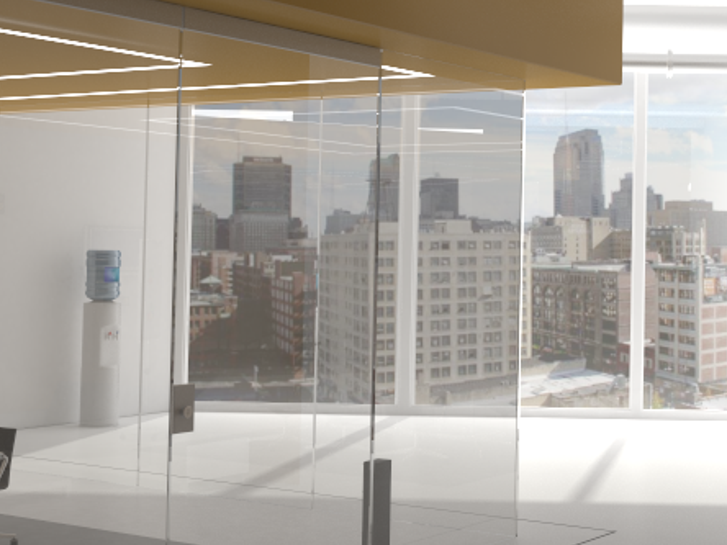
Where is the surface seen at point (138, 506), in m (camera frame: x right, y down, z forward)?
(-1.11, 1.16, 7.52)

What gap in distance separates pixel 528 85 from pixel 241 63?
3.36m

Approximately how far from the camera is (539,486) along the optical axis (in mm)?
12608

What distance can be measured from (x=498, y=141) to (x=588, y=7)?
1154 mm

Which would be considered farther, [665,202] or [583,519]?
[665,202]

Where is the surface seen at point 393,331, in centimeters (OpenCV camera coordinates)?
(20, 37, 919)

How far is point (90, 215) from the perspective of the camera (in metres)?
7.21

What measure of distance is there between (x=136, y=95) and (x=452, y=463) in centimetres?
362

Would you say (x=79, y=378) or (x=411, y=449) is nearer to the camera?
(x=79, y=378)

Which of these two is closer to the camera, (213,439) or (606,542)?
(213,439)

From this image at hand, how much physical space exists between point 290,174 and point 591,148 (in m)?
9.91

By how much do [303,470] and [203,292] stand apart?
4.42 feet

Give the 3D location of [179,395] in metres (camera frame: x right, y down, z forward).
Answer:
(-0.94, 0.63, 7.71)

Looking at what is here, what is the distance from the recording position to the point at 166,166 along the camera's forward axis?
7.59 meters

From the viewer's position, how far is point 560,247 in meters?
17.8

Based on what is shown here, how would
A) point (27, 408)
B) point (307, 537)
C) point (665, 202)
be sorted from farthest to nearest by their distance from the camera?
point (665, 202), point (307, 537), point (27, 408)

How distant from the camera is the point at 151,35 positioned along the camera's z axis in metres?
7.48

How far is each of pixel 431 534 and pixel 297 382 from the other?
1.75 metres

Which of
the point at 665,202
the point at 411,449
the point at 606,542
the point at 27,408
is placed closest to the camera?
the point at 27,408

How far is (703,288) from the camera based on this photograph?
17.6 m

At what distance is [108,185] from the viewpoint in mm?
7294

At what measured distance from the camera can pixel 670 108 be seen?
1756 centimetres

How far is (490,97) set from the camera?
10013 millimetres
